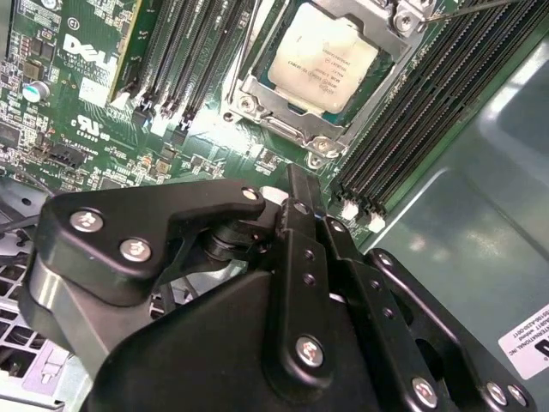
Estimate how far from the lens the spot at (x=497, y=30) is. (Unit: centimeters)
The camera is 16.4 cm from the spot at (x=497, y=30).

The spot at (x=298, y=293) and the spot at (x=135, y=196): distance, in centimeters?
4.8 cm or so.

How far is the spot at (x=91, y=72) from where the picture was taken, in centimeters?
I'd say 17.0 cm.

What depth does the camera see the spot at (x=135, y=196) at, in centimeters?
Estimated at 8.8 cm.

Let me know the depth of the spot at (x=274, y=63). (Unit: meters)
The camera is 0.164 m from the spot at (x=274, y=63).

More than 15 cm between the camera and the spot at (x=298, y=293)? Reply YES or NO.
NO

